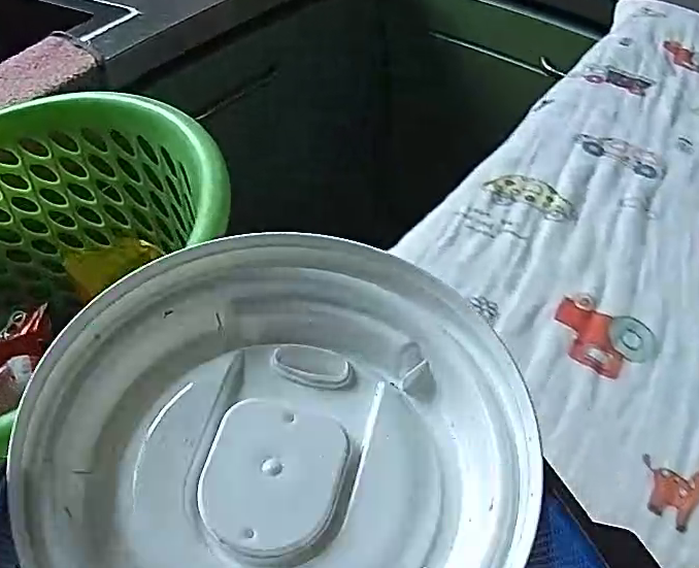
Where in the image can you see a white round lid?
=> <276, 476>
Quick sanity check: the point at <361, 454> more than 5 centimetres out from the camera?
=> Yes
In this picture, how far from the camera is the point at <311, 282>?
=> About 12.5 centimetres
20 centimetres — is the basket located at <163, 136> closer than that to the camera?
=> No
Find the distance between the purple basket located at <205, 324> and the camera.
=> Not found
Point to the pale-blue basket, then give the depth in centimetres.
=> Not visible
